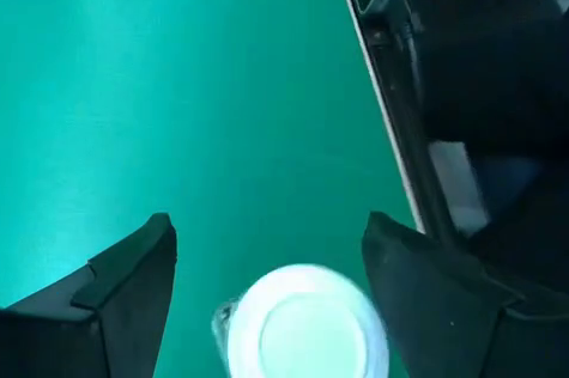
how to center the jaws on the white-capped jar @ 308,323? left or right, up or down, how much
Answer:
Right by 0.010 metres; down by 0.020 metres.
